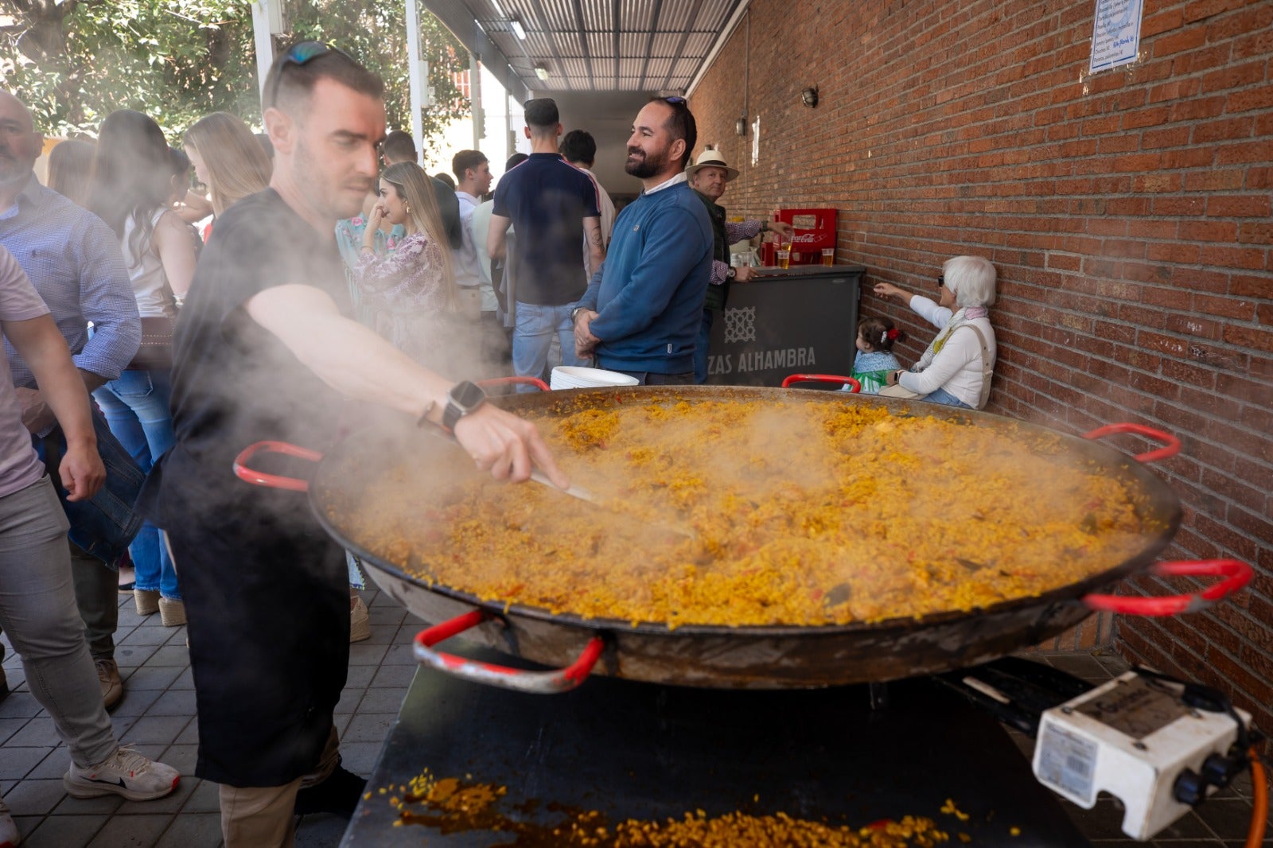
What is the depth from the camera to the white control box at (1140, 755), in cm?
105.7
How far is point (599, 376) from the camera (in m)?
3.049
